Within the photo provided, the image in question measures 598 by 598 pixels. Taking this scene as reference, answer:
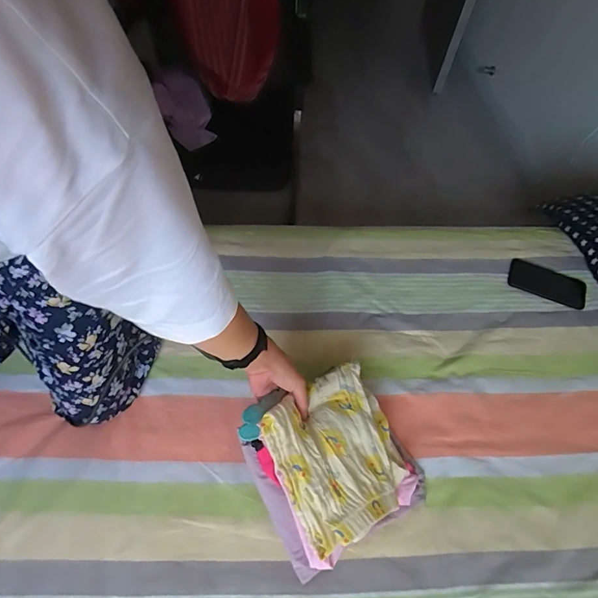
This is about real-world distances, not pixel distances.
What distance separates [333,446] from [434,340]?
33.8cm

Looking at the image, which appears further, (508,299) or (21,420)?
(508,299)

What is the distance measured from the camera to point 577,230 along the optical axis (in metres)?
0.972

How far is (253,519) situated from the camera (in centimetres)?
61.3

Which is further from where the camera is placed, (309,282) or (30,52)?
(309,282)

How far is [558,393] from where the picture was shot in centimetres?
76.8

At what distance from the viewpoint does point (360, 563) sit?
0.595 metres

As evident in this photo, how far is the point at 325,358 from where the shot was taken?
77.9 cm

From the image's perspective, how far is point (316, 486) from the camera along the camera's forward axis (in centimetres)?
54.9

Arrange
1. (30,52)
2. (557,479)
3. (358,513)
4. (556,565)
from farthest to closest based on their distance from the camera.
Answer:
(557,479), (556,565), (358,513), (30,52)

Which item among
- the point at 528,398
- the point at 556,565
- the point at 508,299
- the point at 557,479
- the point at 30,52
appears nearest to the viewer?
the point at 30,52

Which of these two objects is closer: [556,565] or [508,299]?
[556,565]

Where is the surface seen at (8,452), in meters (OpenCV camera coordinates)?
(-0.463, 0.245, 0.627)

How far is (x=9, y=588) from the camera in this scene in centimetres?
54.5

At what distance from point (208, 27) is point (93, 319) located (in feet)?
3.127

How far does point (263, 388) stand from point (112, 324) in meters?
0.247

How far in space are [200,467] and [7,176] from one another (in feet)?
1.943

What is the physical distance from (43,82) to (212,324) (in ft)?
0.697

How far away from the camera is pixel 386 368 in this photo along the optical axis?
77.3 cm

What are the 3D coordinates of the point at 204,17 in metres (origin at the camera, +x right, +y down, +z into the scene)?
(-0.258, -0.769, 1.091)

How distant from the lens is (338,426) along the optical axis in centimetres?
60.8

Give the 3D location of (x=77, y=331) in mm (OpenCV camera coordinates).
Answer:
(-304, 44, 543)

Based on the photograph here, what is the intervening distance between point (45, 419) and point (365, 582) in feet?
1.885
